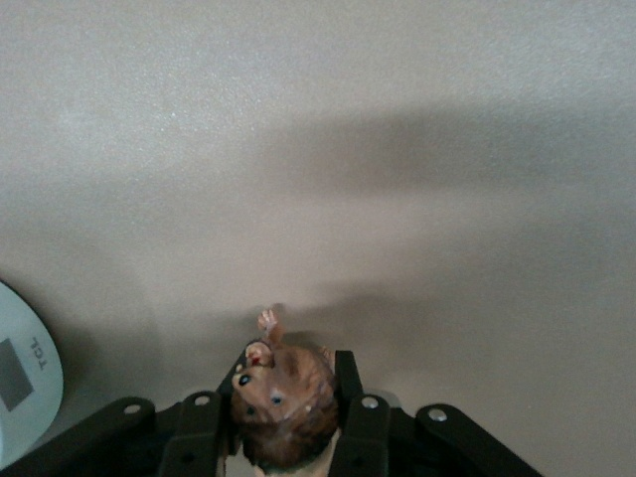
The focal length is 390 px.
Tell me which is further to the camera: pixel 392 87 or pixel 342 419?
pixel 392 87

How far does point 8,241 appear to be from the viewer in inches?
6.76

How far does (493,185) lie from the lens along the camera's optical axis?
158mm

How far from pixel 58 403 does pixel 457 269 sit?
0.674 feet

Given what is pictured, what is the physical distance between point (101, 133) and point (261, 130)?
6.6 centimetres

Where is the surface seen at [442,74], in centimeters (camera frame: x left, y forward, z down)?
(-4.7, 14.7, -6.5)

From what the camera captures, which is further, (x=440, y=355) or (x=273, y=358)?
(x=440, y=355)

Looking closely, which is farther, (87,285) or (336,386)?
(87,285)

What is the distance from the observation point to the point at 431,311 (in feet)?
0.572

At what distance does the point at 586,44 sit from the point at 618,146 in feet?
0.137

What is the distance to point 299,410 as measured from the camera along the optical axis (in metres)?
0.107

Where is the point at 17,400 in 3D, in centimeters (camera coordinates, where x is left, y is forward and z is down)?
(13.1, 16.6, 6.8)

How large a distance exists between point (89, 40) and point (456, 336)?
197 millimetres

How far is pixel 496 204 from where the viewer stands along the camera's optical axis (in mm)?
160

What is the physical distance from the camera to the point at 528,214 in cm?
16.1

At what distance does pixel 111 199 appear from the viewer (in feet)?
0.541

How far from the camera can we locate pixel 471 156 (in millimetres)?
155
